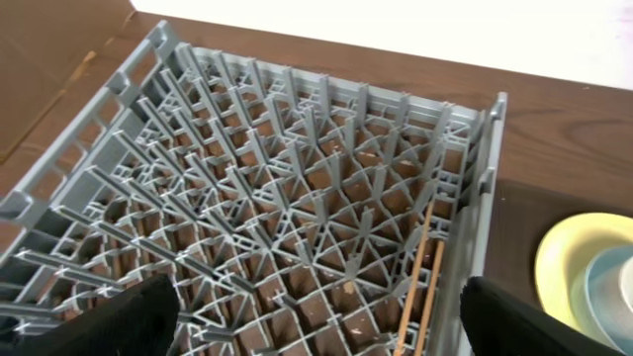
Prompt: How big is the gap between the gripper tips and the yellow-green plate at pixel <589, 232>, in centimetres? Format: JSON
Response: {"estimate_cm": 42.9}

